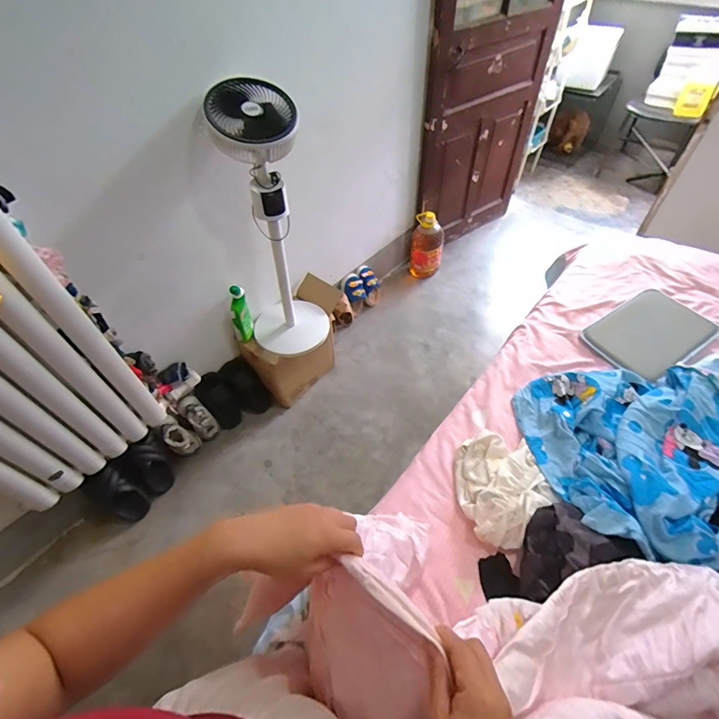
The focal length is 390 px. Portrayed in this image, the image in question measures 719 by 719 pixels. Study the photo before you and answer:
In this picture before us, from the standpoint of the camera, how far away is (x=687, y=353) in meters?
1.118

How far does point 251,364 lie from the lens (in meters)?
1.485

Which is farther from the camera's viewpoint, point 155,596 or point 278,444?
point 278,444

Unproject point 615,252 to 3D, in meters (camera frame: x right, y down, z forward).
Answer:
(0.985, -0.412, 1.476)

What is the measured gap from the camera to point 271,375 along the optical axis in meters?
1.499

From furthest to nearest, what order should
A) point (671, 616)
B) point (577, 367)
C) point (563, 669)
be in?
point (577, 367)
point (671, 616)
point (563, 669)

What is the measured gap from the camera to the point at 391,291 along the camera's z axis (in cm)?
215.6

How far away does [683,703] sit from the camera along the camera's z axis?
1.845ft

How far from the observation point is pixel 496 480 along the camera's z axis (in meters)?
0.834

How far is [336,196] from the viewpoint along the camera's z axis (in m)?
1.703

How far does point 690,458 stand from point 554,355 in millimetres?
415

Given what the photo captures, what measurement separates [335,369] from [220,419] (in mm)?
550

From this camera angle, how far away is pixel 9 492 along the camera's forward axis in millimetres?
1061

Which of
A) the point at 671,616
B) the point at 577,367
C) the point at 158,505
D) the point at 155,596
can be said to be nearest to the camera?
the point at 155,596

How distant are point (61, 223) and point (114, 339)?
1.008 feet

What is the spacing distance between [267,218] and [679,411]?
1.148 meters

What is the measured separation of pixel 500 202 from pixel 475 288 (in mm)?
822

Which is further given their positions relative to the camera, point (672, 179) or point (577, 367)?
point (672, 179)

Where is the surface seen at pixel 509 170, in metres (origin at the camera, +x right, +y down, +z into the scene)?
(0.951, -1.195, 2.436)

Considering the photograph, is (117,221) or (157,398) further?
(157,398)

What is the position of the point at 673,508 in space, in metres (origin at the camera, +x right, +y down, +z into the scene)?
(0.578, 0.274, 0.713)

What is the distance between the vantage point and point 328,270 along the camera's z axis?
5.994 feet

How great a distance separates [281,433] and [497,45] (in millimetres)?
1990
